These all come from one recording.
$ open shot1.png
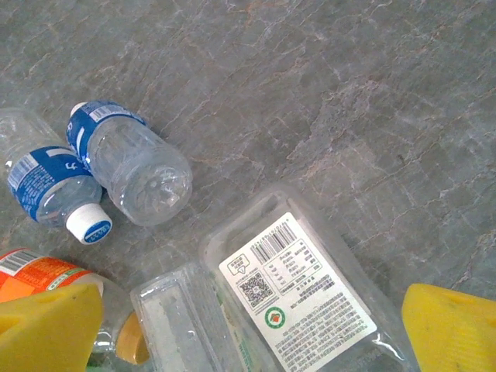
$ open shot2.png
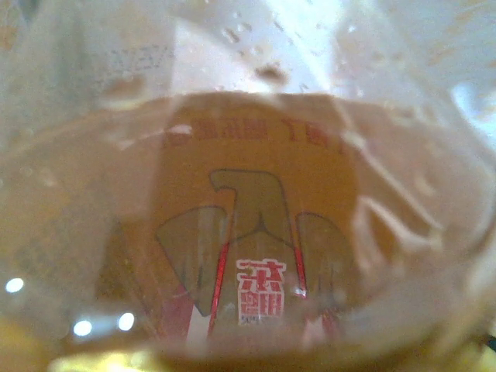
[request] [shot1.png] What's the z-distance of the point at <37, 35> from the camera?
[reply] 38.5 centimeters
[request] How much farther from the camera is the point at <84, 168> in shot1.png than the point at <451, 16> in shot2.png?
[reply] 4.0 centimeters
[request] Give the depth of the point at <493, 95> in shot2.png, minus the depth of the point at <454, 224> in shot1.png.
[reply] 4.9 centimeters
